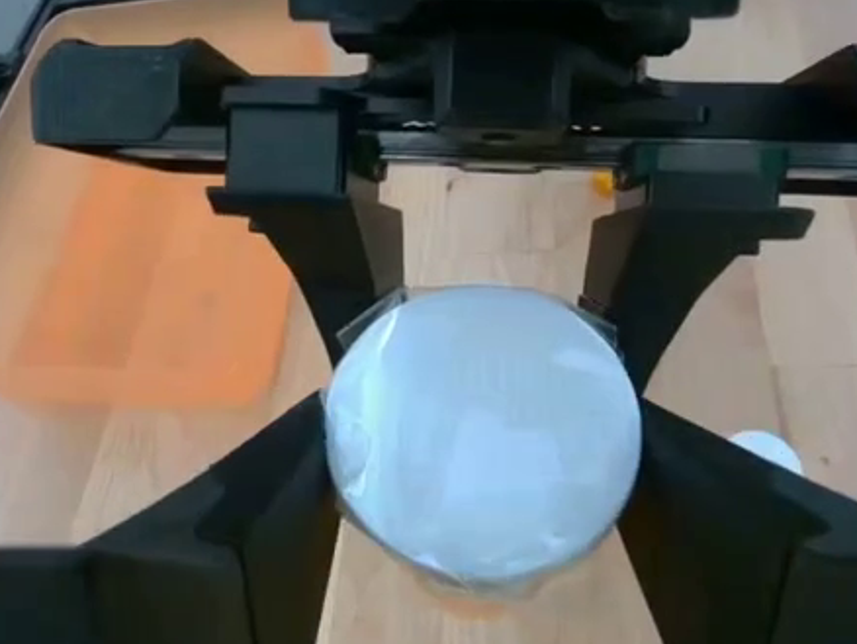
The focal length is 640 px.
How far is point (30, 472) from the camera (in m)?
0.327
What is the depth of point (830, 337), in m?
0.279
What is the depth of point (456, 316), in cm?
9.5
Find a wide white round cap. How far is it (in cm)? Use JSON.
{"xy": [484, 404], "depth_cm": 8.8}
